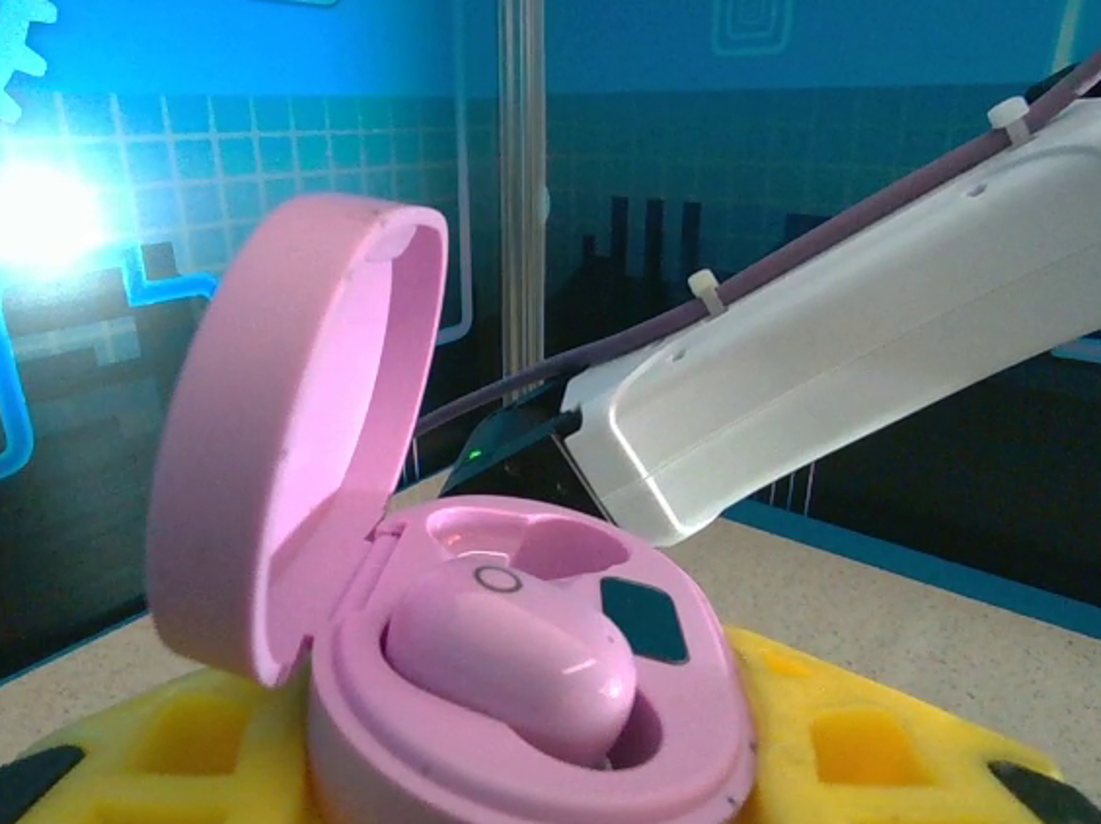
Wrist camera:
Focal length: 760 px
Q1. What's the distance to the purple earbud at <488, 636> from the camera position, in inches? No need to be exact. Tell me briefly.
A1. Seen from the camera, the purple earbud at <488, 636> lies at a depth of 3in.

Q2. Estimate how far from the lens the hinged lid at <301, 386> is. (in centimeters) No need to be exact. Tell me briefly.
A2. The hinged lid at <301, 386> is at a depth of 6cm.

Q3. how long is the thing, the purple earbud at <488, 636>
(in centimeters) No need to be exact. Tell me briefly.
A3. The longest side of the purple earbud at <488, 636> is approximately 2cm.

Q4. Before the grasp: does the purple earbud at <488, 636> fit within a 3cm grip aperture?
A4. Yes

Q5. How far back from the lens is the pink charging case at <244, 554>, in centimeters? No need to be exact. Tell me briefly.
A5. Relative to the camera, the pink charging case at <244, 554> sits at a depth of 6cm.

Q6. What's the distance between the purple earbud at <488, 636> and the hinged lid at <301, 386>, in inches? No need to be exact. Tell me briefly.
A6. As the crow flies, the purple earbud at <488, 636> to the hinged lid at <301, 386> is 1in.

